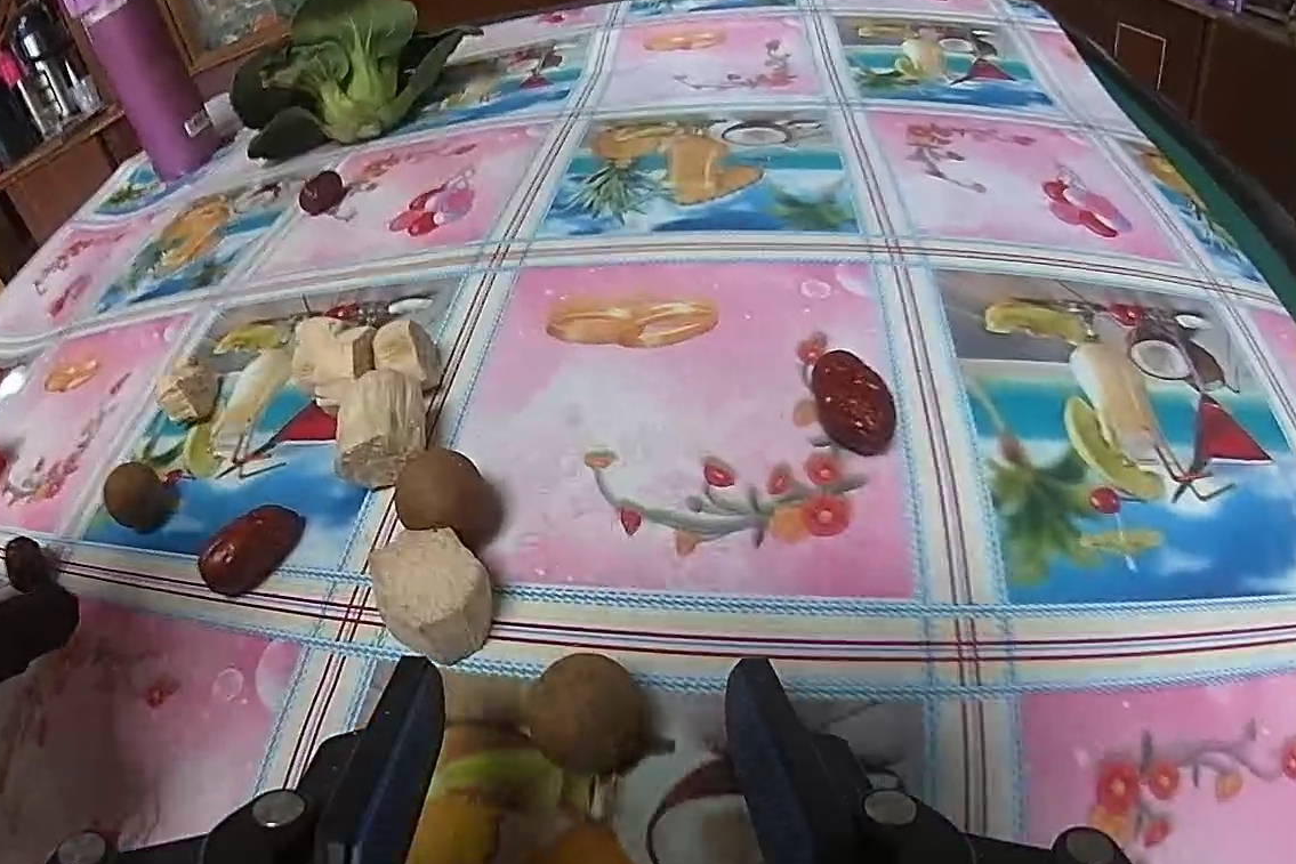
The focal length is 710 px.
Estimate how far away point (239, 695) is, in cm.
15.8
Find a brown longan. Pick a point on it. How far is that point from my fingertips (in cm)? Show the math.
Where the fingertips would meet: at (590, 683), depth ≈ 12.9 cm
Brown longan: at (588, 712), depth ≈ 12.6 cm
Ahead = object depth - fingertip depth = 12.6 - 12.9 = -0.3 cm
Right of the fingertips ≈ 0.0 cm
Down from the fingertips ≈ 0.5 cm
Total distance = √(ahead² + right² + down²) = √((-0.3)² + 0.0² + 0.5²) = 0.6 cm
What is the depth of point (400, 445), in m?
0.178
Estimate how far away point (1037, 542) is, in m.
0.143
